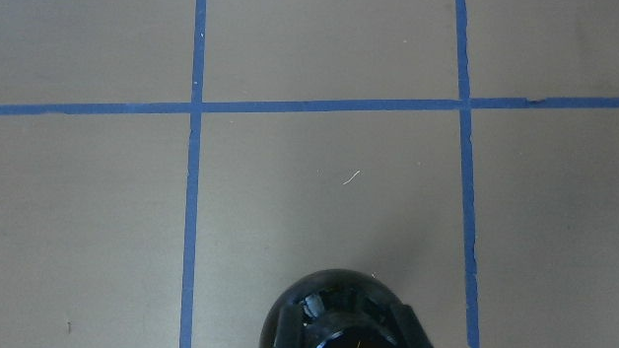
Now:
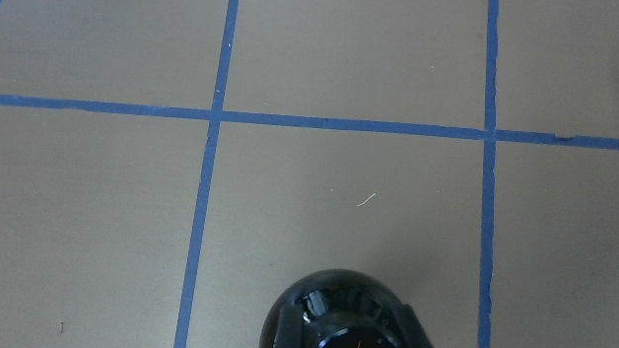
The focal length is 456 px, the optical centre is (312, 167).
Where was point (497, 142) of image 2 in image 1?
[472, 110]
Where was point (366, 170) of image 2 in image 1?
[348, 148]
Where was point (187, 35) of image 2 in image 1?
[159, 29]
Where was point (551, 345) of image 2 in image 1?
[533, 298]
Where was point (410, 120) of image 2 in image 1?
[387, 96]
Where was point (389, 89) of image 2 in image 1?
[365, 67]
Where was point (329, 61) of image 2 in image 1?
[303, 44]
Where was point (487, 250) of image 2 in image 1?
[469, 215]
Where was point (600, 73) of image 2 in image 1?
[567, 34]
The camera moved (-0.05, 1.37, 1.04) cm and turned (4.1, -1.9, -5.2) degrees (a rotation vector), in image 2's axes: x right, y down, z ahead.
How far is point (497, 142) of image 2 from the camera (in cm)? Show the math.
Same point in image 1: (472, 110)
Lens distortion: small
Corrected for the turn = (472, 110) rotated by (-4.1, 1.9, 5.2) degrees = (491, 158)
Disparity in y = 158 - 142 = 16 px
Pixels from centre = 158 - 167 = -9 px
Depth = (focal length × move down - pixels from centre × move ahead) / disparity = (456 × 1.37 - (-9) × 1.04) / 16 = (624.72 - (-9.36)) / 16 = 634.08 / 16 = 39.6 cm
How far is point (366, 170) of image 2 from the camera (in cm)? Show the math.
Same point in image 1: (348, 148)
Lens distortion: small
Corrected for the turn = (348, 148) rotated by (-4.1, 1.9, 5.2) degrees = (363, 185)
Disparity in y = 185 - 170 = 15 px
Pixels from centre = 185 - 167 = 18 px
Depth = (focal length × move down - pixels from centre × move ahead) / disparity = (456 × 1.37 - 18 × 1.04) / 15 = (624.72 - 18.72) / 15 = 606 / 15 = 40.4 cm
